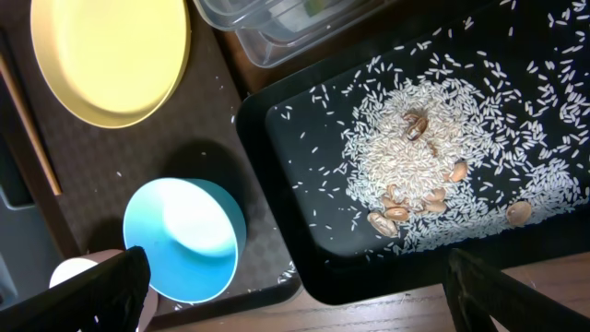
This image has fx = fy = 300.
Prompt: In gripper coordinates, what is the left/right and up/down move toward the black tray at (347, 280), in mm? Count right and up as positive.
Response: (49, -138)

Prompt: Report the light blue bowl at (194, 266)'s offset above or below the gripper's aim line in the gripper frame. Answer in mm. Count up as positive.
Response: -156

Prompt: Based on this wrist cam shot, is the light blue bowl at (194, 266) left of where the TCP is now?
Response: yes

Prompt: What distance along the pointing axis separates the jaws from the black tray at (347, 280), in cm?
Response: 13

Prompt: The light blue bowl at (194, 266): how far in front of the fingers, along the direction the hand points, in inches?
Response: 7

